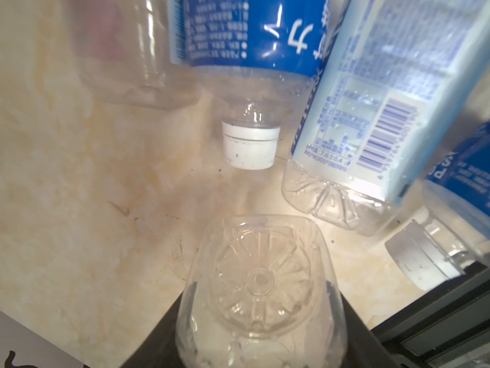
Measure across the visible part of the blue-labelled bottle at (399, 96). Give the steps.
True size ~ 5.4 cm
Edges: (328, 51), (448, 127)
Size in pixels = sqrt((448 - 328)**2 + (127 - 51)**2) = 142 px
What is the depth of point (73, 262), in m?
0.232
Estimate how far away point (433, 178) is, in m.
0.114
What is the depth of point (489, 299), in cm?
15.7
